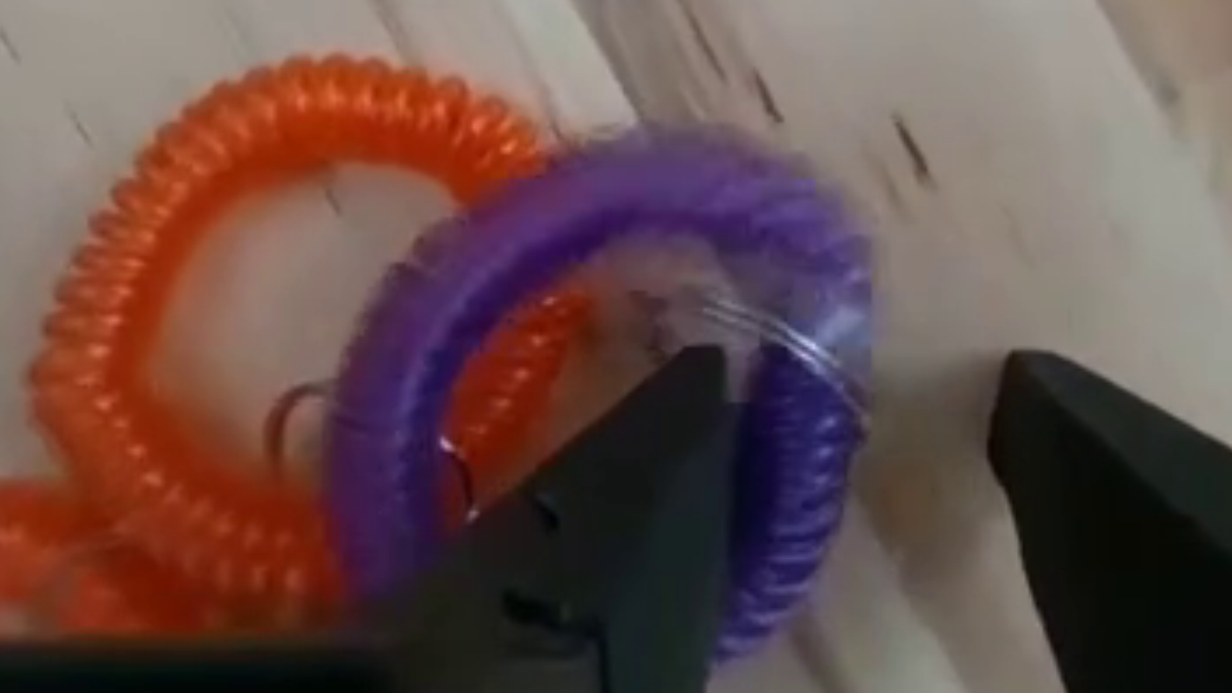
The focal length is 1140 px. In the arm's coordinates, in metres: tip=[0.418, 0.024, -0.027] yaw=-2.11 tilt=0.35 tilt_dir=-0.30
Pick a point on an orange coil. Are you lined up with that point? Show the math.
Orange coil: pixel (1, 554)
Where the gripper would land: (880, 389)
Error right in the picture ≈ -0.080 m
Error up in the picture ≈ -0.014 m
Picture right, in the arm's axes = (cos(yaw), sin(yaw)) = (cos(-2.11), sin(-2.11)) = (-0.513, -0.858)
Picture up, in the arm's axes = (-sin(yaw), cos(yaw)) = (0.858, -0.513)
Move = error right * picture right + error up * picture up = -0.080 * (-0.513, -0.858) + (-0.014) * (0.858, -0.513) = (0.029, 0.076) m
New position = tip + move = (0.418, 0.024) + (0.029, 0.076) = (0.447, 0.100) m
Length of the move = sqrt(0.029^2 + 0.076^2) = 0.081 m
Lined up (within 0.02 m)? 0.081 >= 0.02, so no
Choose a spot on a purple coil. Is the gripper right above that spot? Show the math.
Purple coil: pixel (663, 187)
Where the gripper would land: (880, 389)
Error right in the picture ≈ -0.018 m
Error up in the picture ≈ 0.019 m
Picture right, in the arm's axes = (cos(yaw), sin(yaw)) = (cos(-2.11), sin(-2.11)) = (-0.513, -0.858)
Picture up, in the arm's axes = (-sin(yaw), cos(yaw)) = (0.858, -0.513)
Move = error right * picture right + error up * picture up = -0.018 * (-0.513, -0.858) + 0.019 * (0.858, -0.513) = (0.026, 0.006) m
New position = tip + move = (0.418, 0.024) + (0.026, 0.006) = (0.444, 0.030) m
Length of the move = sqrt(0.026^2 + 0.006^2) = 0.027 m
Lined up (within 0.02 m)? 0.027 >= 0.02, so no
